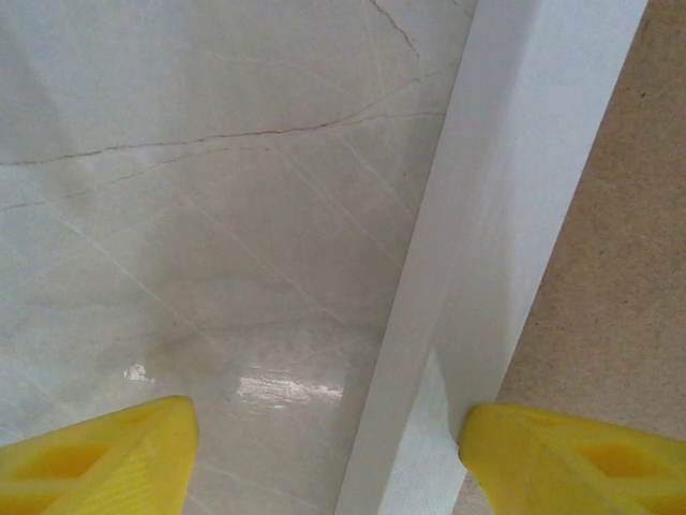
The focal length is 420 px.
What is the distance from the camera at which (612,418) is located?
113 mm

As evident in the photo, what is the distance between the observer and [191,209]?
8.4 centimetres

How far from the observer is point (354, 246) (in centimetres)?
8.9

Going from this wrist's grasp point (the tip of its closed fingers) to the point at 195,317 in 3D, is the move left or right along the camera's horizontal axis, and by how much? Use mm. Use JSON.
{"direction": "left", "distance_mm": 31}

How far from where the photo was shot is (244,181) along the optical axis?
8.3 centimetres

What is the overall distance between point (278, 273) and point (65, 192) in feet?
0.14

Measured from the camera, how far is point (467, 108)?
3.06 inches

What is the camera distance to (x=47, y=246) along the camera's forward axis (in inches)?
3.27

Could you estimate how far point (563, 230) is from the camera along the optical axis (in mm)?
93

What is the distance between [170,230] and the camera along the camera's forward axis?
3.33 inches

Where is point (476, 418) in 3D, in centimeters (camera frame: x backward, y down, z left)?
(-9.3, 3.6, -3.1)

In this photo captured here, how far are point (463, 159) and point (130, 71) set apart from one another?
0.205 ft

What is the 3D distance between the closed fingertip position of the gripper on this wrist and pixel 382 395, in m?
0.01

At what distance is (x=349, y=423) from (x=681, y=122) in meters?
0.10

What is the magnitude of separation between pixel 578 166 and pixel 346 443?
0.270ft

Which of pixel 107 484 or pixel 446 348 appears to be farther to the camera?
pixel 446 348

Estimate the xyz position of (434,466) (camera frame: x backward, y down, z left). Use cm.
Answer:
(-9.6, 4.7, -2.2)

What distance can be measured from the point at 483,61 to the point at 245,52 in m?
0.04

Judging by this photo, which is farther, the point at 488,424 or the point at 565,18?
the point at 488,424

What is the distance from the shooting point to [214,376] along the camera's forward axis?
9.7 cm

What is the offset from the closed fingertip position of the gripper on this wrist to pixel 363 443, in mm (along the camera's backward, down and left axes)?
(-10, 10, -6)

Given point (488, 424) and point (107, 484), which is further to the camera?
point (488, 424)

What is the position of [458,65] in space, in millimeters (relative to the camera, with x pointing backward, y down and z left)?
(-80, -37, -23)

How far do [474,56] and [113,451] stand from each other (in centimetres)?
9.1

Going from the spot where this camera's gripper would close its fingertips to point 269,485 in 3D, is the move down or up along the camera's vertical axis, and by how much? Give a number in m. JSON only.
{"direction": "down", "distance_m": 0.024}
